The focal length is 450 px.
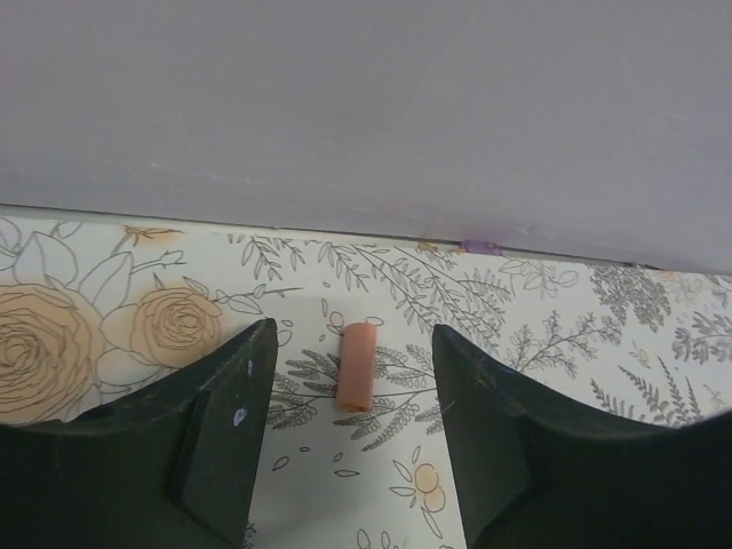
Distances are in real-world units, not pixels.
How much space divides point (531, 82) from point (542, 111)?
0.053 feet

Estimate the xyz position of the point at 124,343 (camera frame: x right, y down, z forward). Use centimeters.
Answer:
(-6.9, 1.9, 13.2)

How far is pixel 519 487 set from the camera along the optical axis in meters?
0.068

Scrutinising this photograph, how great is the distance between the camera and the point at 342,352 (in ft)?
0.535

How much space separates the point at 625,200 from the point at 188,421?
22.2 cm

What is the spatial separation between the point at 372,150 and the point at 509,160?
0.055 m

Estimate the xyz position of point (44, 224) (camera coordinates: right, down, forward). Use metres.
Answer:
(-0.093, -0.016, 0.132)

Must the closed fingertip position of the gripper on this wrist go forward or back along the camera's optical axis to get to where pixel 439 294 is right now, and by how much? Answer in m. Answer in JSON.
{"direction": "forward", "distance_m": 0.050}

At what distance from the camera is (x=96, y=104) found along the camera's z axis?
0.368 feet

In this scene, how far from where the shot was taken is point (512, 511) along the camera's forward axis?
0.072 m

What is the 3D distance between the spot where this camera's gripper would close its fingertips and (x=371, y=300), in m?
0.033

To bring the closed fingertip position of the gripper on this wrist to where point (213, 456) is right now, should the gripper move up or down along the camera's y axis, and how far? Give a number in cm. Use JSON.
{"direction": "down", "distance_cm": 1.7}

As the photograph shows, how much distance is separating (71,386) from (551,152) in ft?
0.574

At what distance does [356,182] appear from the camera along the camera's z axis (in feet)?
0.544

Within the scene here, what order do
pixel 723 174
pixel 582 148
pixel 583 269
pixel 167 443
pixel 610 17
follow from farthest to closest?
pixel 583 269 > pixel 723 174 > pixel 582 148 > pixel 610 17 > pixel 167 443

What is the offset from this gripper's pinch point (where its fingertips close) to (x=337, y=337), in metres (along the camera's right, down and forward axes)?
(-0.006, 0.004, 0.018)

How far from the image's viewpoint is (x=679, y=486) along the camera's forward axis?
40 millimetres

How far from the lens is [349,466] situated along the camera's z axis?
153 mm

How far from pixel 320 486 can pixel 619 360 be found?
7.45 inches

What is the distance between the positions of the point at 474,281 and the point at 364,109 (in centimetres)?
11.1

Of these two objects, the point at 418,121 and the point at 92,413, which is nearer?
the point at 92,413

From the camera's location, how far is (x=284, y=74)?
112mm

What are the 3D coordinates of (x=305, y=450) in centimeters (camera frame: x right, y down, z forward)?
(-1.7, 5.7, 14.8)

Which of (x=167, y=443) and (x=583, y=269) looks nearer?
(x=167, y=443)

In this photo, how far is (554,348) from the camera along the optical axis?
22.5 cm

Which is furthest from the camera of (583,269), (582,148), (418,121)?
(583,269)

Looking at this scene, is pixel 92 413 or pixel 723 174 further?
pixel 723 174
